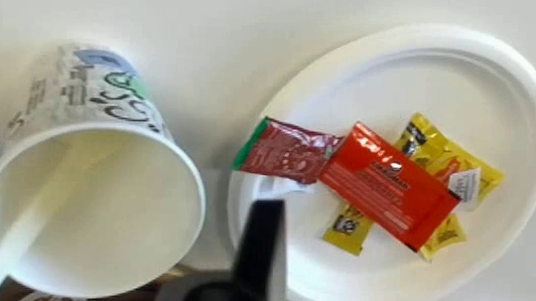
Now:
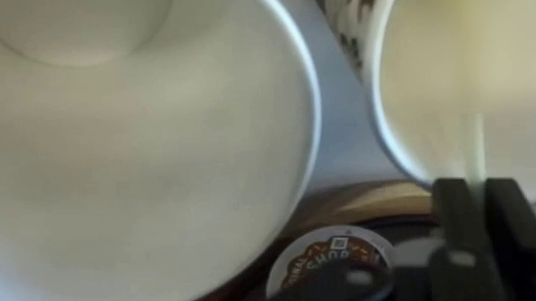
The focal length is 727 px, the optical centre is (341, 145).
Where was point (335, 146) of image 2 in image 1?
hidden
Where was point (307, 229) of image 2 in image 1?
hidden
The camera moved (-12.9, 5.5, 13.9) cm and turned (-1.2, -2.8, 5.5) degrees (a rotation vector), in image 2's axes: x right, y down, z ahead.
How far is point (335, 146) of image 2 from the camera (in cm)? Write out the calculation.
Match in image 1: hidden, so can't triangulate
Estimated depth ≈ 29.5 cm
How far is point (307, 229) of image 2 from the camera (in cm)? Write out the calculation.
Match in image 1: hidden, so can't triangulate
Estimated depth ≈ 28.5 cm
